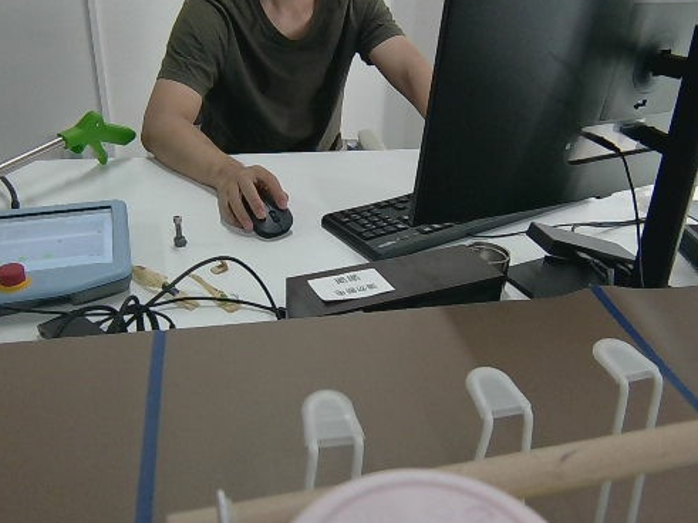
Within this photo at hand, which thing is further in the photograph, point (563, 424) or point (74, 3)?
point (74, 3)

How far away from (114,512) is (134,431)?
0.07 m

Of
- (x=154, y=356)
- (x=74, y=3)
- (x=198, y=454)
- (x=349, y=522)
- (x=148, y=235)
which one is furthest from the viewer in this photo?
(x=74, y=3)

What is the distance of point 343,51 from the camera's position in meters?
1.39

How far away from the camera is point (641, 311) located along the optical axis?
1.966ft

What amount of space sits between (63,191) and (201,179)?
0.21 metres

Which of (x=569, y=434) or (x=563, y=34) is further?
(x=563, y=34)

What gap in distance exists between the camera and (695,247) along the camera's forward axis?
2.936ft

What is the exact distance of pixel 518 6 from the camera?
22.69 inches

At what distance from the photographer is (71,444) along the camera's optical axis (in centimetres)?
43.2

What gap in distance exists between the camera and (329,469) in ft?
1.39

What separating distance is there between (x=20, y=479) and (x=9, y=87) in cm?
212.2

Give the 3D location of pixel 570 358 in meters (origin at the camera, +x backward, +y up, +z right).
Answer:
(-0.536, -0.079, 0.181)

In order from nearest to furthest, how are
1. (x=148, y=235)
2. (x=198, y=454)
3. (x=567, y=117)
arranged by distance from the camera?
(x=198, y=454) < (x=567, y=117) < (x=148, y=235)

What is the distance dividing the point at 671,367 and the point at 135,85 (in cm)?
211.8

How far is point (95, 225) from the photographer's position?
0.86 m

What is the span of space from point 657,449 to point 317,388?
1.008 feet

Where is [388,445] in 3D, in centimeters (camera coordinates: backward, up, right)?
(-44.4, -12.4, 2.7)

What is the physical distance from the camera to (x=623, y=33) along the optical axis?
64.6 centimetres

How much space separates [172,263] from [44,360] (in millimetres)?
347

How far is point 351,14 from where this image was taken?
1.36 meters

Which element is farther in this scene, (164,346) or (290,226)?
(290,226)

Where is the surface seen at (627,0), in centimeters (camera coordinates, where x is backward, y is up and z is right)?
(-62.9, 25.2, 26.8)
